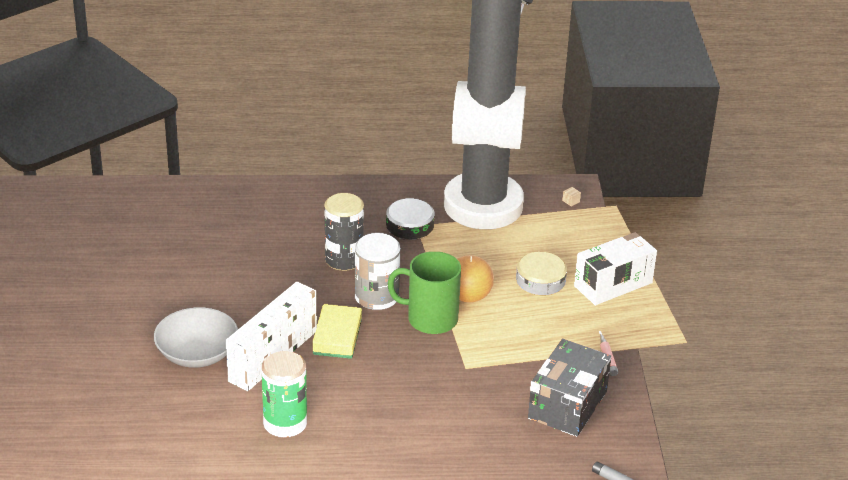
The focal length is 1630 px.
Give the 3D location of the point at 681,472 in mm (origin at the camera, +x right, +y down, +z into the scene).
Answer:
(565, 510, 3575)

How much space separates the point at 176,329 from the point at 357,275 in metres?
0.31

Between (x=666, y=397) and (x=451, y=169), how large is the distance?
3.380ft

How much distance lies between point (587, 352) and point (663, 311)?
259 millimetres

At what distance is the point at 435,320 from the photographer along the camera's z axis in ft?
8.68

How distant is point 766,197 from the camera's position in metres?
4.42

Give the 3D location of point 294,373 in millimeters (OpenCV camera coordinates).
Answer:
(-190, 196, 2394)

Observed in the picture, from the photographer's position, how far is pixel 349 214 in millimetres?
2718

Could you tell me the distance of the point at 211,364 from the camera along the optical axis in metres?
2.56

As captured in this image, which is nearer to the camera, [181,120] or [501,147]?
[501,147]

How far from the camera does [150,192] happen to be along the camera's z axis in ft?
9.70

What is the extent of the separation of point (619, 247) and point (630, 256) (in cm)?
2.9

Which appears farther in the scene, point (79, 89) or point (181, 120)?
point (181, 120)

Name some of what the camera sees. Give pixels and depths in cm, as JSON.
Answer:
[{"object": "can", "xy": [410, 219], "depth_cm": 285.3}]

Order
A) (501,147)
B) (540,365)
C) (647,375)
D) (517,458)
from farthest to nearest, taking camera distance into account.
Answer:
1. (647,375)
2. (501,147)
3. (540,365)
4. (517,458)

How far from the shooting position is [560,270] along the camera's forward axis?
108.25 inches

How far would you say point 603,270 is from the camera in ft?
8.84

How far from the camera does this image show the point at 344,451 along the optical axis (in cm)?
244.0
